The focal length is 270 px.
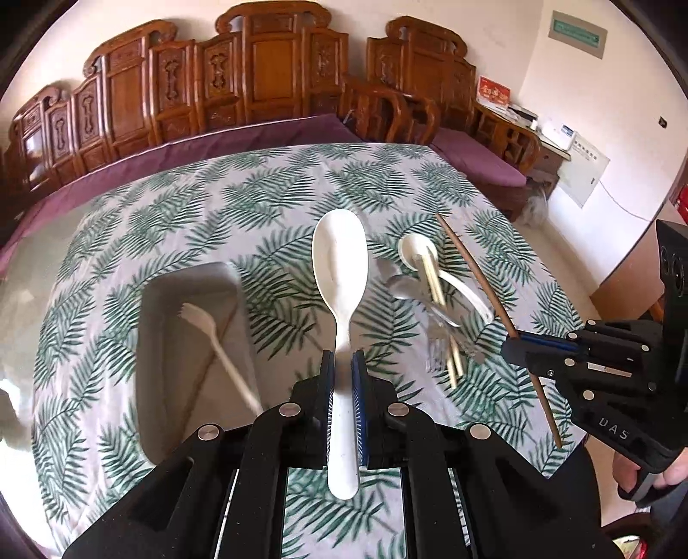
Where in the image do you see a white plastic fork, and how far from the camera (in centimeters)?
[214, 339], 26.2 centimeters

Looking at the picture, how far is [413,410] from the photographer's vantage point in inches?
3.06

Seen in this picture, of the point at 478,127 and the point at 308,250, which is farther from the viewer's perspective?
the point at 478,127

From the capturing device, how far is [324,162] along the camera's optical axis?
53.3cm

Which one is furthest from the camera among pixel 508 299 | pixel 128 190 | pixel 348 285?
pixel 128 190

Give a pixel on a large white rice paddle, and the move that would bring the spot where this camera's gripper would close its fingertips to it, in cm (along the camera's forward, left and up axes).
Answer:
[339,262], offset (2.8, 0.2, 5.3)

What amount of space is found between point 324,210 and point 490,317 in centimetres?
30.9

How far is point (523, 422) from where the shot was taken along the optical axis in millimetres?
244

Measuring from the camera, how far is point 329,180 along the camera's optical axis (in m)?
0.49

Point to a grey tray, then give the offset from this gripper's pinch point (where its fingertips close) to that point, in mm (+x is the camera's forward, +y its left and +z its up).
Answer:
[188,283], offset (140, 180, 46)

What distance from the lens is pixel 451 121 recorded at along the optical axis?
1.21 metres

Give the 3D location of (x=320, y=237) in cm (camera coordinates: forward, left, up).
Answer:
(16.3, 1.5, 3.5)

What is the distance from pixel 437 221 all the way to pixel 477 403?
1.047 feet

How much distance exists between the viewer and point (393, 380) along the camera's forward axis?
0.27 metres

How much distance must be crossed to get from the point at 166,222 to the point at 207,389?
0.32 metres

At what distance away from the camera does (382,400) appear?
88 mm

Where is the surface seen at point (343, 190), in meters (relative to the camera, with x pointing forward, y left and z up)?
(0.470, 0.001, 0.192)

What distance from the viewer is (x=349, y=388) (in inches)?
4.77

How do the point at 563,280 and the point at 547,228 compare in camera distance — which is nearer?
the point at 563,280

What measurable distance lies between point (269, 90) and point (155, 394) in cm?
122.4
